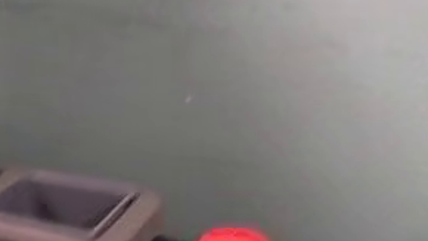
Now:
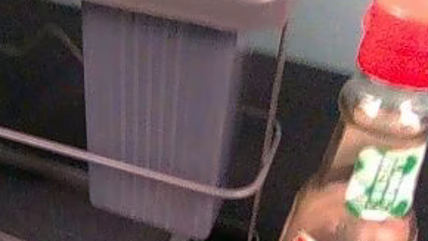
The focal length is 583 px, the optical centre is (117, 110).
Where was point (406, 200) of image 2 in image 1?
out of view
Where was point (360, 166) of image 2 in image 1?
out of view
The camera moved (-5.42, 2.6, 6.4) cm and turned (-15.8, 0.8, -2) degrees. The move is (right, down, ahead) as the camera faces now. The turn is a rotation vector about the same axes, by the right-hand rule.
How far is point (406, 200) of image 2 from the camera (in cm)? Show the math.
Match in image 1: out of view, so can't triangulate
Depth by eye ≈ 21.3 cm
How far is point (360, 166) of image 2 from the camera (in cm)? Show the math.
Match in image 1: out of view, so can't triangulate
Depth by eye ≈ 20.6 cm
